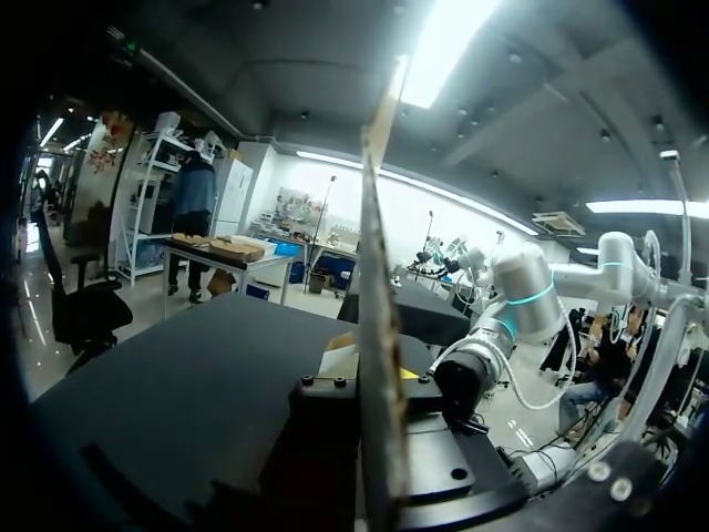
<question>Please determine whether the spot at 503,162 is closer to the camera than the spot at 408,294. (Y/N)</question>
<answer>N</answer>
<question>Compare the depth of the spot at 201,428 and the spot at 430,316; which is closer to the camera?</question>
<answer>Closer: the spot at 201,428</answer>
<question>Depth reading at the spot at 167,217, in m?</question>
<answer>That's 2.00 m.</answer>
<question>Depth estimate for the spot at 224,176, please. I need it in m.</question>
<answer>2.99 m.</answer>
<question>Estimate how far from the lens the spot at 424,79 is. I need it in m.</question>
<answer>Its depth is about 1.38 m.</answer>
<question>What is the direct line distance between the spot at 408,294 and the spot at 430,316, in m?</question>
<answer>That's roughly 0.33 m.</answer>
